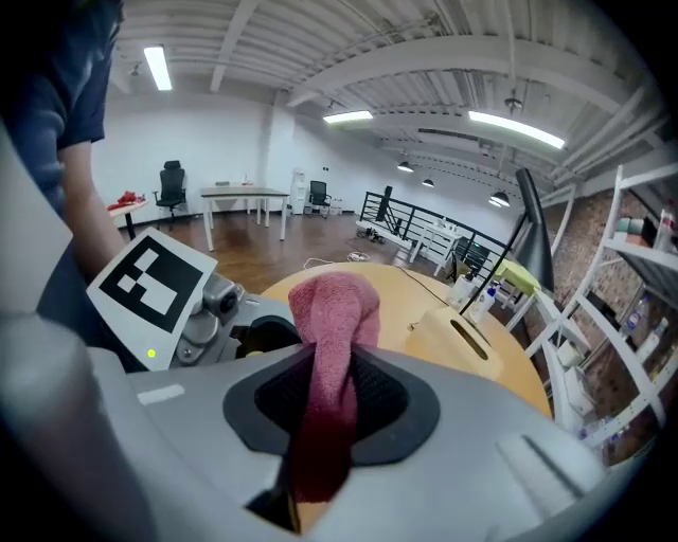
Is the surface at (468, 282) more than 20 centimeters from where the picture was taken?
yep
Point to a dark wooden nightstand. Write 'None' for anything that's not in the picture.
None
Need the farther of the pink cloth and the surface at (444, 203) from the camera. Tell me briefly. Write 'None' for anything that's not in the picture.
Probably the surface at (444, 203).
